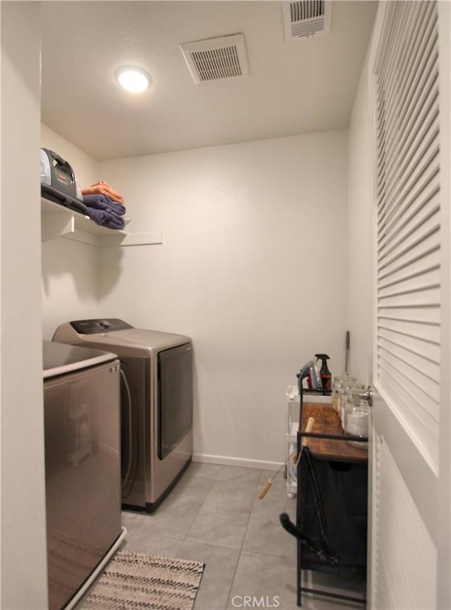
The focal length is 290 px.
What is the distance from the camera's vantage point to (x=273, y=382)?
2322mm

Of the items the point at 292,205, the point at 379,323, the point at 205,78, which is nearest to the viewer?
the point at 379,323

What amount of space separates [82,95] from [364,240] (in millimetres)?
1919

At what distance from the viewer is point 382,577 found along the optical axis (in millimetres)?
905

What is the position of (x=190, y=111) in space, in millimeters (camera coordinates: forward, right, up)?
(1964, -237, 1315)

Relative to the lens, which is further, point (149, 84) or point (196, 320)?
point (196, 320)

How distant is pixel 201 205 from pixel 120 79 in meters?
0.99

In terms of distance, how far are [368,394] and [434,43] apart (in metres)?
1.01

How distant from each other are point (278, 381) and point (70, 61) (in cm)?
241

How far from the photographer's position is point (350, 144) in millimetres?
2070

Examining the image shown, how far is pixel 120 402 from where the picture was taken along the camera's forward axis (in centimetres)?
175

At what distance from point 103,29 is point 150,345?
1.65 meters

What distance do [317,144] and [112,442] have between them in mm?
2449

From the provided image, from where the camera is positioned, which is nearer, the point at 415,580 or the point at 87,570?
the point at 415,580

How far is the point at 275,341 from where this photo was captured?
7.59 ft

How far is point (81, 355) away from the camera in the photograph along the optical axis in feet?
4.63

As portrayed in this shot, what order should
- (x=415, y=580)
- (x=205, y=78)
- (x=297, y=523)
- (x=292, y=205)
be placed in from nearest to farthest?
(x=415, y=580) < (x=297, y=523) < (x=205, y=78) < (x=292, y=205)

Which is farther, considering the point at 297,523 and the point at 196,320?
the point at 196,320

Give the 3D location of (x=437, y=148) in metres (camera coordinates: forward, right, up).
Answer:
(0.55, 0.40, 0.30)

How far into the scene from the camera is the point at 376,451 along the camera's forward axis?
1.01 m

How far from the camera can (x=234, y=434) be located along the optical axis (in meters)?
2.39

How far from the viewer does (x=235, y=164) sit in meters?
2.38

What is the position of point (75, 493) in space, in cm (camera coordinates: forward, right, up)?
(125, -65, -82)
